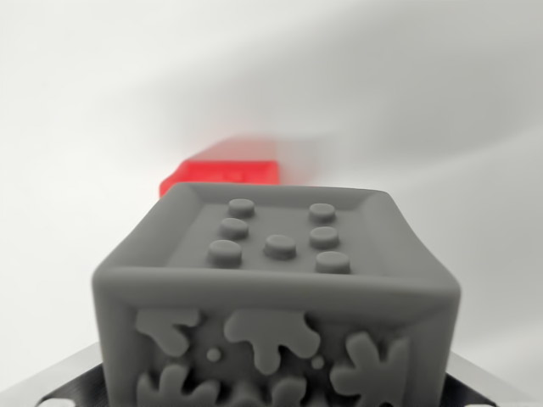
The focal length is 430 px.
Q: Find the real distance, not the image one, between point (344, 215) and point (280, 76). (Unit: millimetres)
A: 149 mm
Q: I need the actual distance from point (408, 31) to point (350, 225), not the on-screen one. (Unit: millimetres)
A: 167 mm
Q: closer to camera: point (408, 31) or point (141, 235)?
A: point (141, 235)
